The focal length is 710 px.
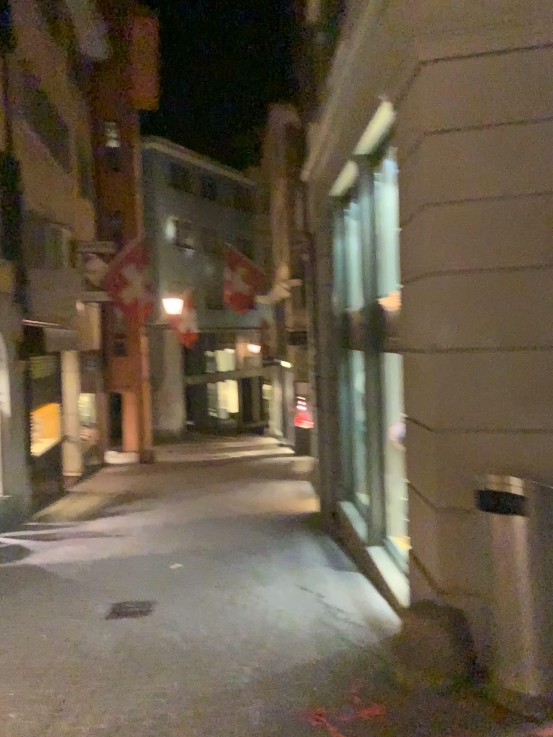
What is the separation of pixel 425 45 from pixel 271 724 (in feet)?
12.8

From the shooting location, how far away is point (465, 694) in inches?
154

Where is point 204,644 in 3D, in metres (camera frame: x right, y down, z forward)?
(-0.50, 1.92, 5.02)

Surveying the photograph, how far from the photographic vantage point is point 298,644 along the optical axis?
4.89m

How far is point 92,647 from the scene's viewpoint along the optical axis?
5.06 m

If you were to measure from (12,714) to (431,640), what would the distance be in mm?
2396

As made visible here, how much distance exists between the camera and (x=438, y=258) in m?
4.21

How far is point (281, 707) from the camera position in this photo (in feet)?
12.9

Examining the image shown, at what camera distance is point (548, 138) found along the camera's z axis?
13.0 feet

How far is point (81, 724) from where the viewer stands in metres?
3.90

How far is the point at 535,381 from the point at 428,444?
76cm

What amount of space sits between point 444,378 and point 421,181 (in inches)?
46.8

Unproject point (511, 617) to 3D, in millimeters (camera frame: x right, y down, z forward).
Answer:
(1189, 1259, 3635)

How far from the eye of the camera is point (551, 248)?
4.00 m

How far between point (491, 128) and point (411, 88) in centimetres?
55

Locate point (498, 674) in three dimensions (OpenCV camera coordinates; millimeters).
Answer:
(1157, 1594, 3760)

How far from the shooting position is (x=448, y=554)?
4319 millimetres
